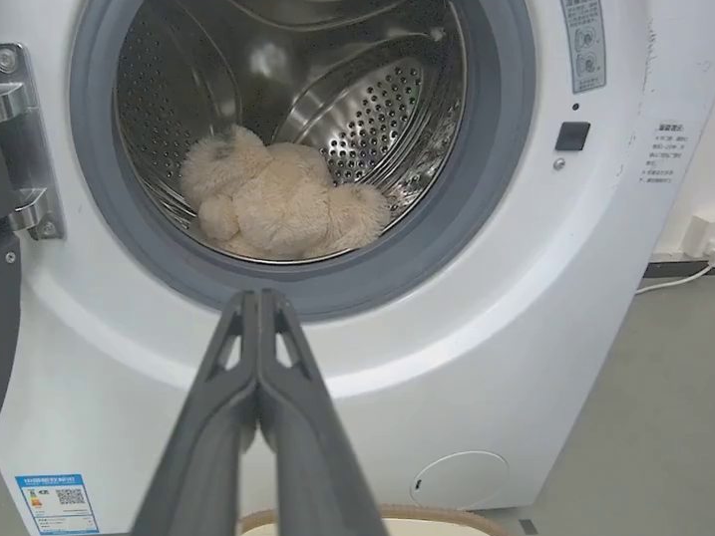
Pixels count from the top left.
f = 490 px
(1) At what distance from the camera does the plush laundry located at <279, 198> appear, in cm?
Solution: about 47.8 cm
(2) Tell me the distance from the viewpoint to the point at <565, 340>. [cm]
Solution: about 49.6 cm
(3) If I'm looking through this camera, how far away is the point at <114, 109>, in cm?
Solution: about 32.7 cm
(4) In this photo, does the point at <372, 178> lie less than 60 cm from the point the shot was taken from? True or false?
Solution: true
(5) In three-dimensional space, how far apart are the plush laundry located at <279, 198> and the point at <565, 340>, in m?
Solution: about 0.304 m
